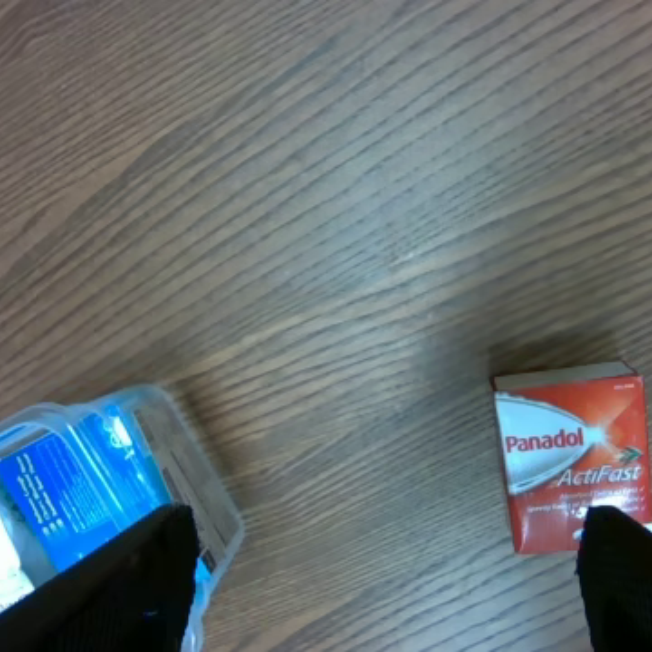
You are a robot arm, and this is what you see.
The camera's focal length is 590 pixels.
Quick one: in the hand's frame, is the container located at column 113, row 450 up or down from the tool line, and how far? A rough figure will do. You'd move 9 centimeters down.
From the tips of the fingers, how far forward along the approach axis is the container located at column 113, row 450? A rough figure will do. About 15 centimeters, forward only.
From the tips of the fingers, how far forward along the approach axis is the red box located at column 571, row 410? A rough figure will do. About 17 centimeters, forward only.
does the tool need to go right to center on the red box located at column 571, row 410 Yes
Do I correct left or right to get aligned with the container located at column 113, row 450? Going by the photo, left.
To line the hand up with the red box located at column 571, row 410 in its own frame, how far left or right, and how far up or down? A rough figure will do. Shift 9 centimeters right and 9 centimeters down.
